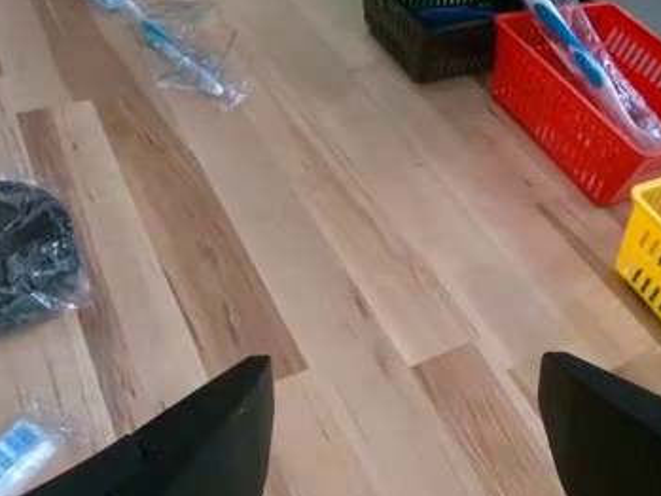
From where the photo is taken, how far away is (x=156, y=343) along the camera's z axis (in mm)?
287

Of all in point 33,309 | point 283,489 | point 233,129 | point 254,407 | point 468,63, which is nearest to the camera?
point 254,407

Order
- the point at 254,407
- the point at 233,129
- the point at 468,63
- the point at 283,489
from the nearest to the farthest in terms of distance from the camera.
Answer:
the point at 254,407
the point at 283,489
the point at 233,129
the point at 468,63

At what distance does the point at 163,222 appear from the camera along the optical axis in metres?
0.336

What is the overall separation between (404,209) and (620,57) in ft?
0.737

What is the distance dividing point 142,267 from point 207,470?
257 millimetres

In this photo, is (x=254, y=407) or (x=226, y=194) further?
(x=226, y=194)

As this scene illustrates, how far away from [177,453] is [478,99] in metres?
0.423

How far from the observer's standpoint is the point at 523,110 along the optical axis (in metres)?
0.422

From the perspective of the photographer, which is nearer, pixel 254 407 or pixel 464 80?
pixel 254 407

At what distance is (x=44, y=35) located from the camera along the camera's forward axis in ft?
1.439

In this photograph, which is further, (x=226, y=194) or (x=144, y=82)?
(x=144, y=82)

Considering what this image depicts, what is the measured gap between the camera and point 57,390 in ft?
0.872

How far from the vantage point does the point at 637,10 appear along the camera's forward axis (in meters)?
2.576

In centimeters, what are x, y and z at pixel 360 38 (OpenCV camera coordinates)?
(2.5, -16.4, 48.7)

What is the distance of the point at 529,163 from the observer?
40.7cm

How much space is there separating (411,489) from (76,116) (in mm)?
295

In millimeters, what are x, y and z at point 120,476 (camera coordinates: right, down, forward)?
(-22, 24, 63)

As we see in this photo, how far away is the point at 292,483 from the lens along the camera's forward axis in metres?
0.249

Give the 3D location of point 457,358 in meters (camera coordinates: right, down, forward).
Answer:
(0.063, 0.055, 0.299)

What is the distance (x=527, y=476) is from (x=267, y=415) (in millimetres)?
203

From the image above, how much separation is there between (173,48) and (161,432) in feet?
1.352

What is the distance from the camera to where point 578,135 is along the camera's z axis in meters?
0.379
